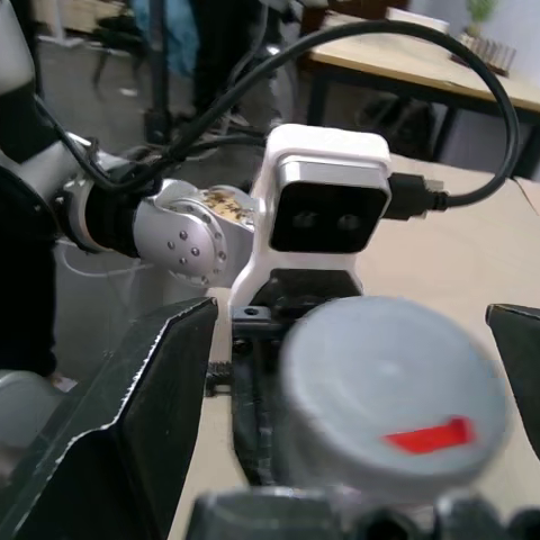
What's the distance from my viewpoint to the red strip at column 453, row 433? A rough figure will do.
around 8 cm
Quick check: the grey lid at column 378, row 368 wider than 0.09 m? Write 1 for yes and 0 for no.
0
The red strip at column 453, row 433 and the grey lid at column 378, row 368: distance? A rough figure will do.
around 2 cm
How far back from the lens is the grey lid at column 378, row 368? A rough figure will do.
around 9 cm
